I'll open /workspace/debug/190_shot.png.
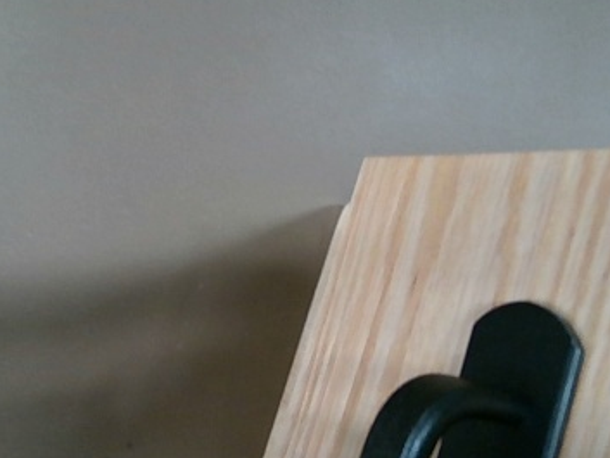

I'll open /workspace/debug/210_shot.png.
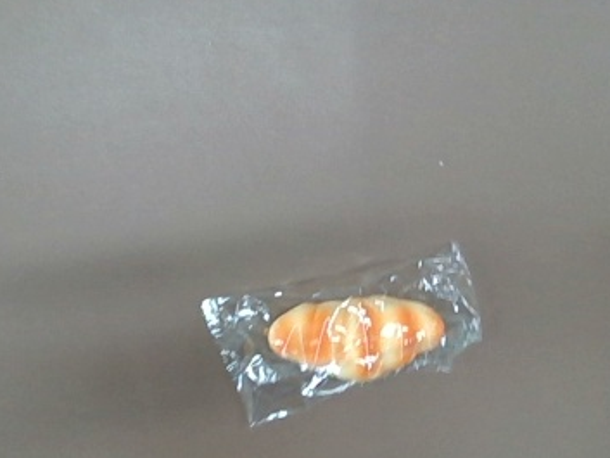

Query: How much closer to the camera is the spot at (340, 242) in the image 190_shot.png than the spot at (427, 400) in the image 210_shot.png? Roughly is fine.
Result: 292 millimetres
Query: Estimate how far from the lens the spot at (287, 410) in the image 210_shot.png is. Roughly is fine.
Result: 523 millimetres
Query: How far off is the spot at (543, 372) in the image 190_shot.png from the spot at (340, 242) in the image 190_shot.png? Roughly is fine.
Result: 104 millimetres
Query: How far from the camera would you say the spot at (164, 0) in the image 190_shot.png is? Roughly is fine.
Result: 354 millimetres
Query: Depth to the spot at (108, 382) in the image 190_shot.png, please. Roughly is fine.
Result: 353 millimetres
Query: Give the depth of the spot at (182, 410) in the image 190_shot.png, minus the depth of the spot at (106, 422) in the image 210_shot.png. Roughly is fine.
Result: -126 millimetres
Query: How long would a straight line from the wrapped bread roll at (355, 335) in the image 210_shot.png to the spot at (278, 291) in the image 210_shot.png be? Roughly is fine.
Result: 67 millimetres
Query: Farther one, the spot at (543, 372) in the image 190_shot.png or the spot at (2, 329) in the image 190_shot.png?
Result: The spot at (2, 329) in the image 190_shot.png
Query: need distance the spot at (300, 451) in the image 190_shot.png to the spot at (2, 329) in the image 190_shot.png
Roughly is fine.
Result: 181 millimetres
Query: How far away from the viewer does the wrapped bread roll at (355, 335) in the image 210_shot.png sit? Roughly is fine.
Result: 502 millimetres
